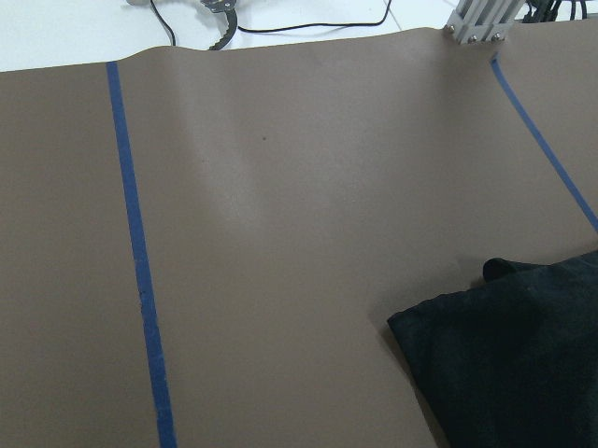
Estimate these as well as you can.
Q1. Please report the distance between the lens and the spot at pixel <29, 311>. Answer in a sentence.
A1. The distance from the camera to the spot at pixel <29, 311> is 299 millimeters.

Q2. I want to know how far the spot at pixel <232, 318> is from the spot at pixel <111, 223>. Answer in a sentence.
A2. The straight-line distance between the spot at pixel <232, 318> and the spot at pixel <111, 223> is 121 millimeters.

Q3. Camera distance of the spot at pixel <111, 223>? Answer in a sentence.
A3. The distance from the camera to the spot at pixel <111, 223> comes out to 337 millimeters.

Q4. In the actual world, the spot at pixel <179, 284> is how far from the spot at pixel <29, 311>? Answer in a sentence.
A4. Taking depth into account, the spot at pixel <179, 284> and the spot at pixel <29, 311> are 102 millimeters apart.

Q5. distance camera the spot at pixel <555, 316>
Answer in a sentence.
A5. Seen from the camera, the spot at pixel <555, 316> lies at a depth of 327 millimeters.

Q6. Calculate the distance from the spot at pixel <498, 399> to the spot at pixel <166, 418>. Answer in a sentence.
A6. The segment joining the spot at pixel <498, 399> and the spot at pixel <166, 418> has a length of 228 millimeters.

